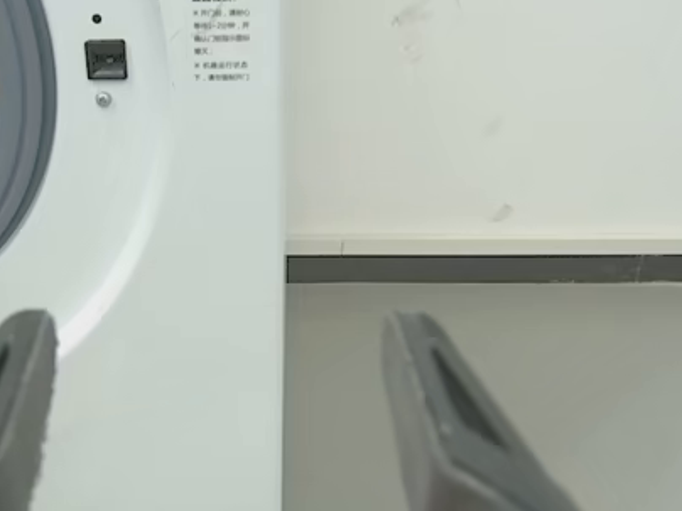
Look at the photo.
the spot at pixel 554,316/the spot at pixel 259,462 farther from lens: the spot at pixel 554,316
the spot at pixel 677,32 depth estimate: 105 cm
measured depth of the spot at pixel 444,174: 110 cm
estimated depth of the spot at pixel 301,155: 108 cm
viewer distance to the spot at pixel 184,435: 55 cm
viewer distance to the spot at pixel 297,64: 102 cm
